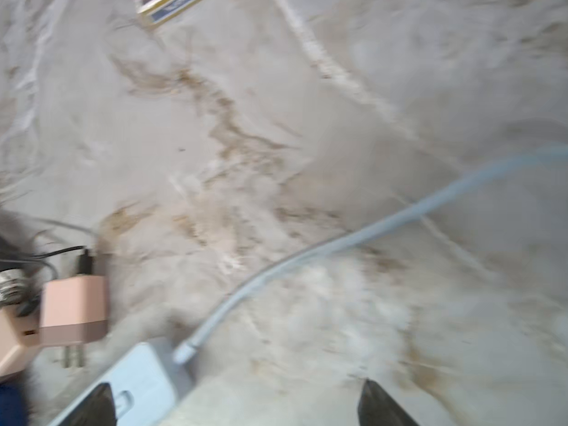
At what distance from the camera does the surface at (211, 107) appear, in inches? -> 9.3 in
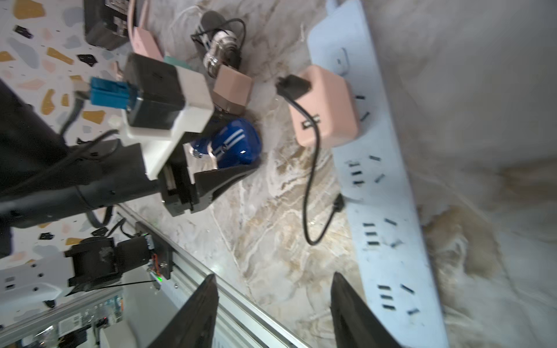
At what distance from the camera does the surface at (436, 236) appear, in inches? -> 5.5 in
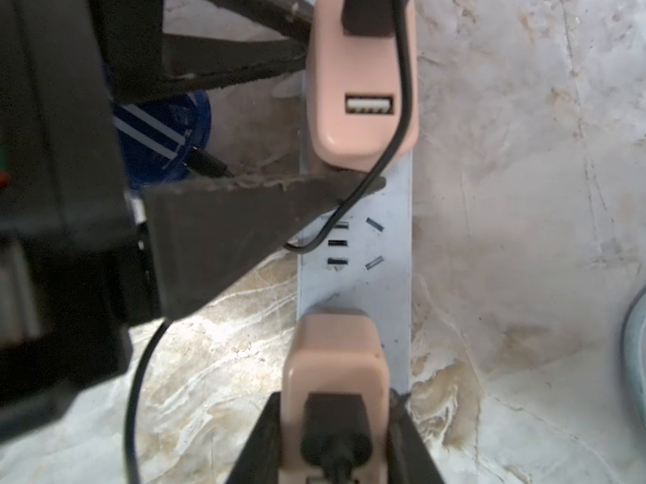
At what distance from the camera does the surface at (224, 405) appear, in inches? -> 6.4 in
